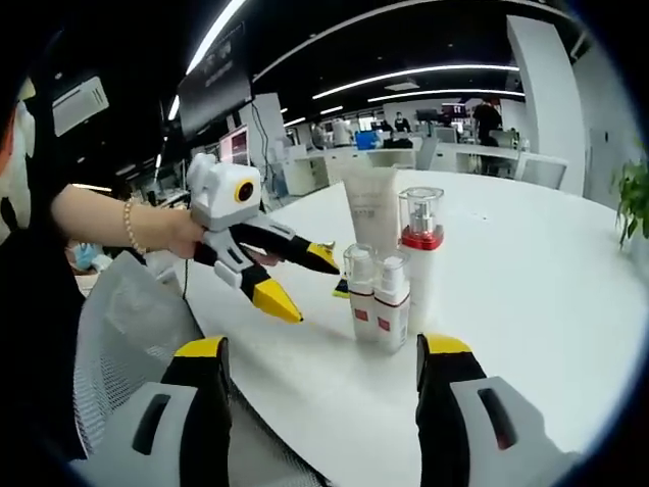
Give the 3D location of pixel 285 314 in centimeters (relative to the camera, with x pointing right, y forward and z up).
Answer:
(-3.5, 18.5, -6.4)

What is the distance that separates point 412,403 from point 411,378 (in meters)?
0.031

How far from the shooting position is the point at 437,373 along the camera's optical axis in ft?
0.200

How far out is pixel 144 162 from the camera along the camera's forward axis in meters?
3.417

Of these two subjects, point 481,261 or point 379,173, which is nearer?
point 379,173

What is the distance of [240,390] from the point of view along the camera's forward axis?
0.199 meters

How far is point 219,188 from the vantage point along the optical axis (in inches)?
7.63

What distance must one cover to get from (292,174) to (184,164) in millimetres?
2750

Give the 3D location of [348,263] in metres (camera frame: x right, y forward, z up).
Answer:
(0.022, 0.200, -0.019)

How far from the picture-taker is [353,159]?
2.781m

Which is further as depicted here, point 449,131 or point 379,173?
point 449,131

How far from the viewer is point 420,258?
0.184 meters

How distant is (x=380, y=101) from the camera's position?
15.356 feet

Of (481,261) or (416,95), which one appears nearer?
(481,261)

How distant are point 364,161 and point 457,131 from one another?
2.407m

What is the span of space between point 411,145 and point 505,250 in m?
2.465

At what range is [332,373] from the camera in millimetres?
211

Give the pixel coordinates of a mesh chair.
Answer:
[121, 335]
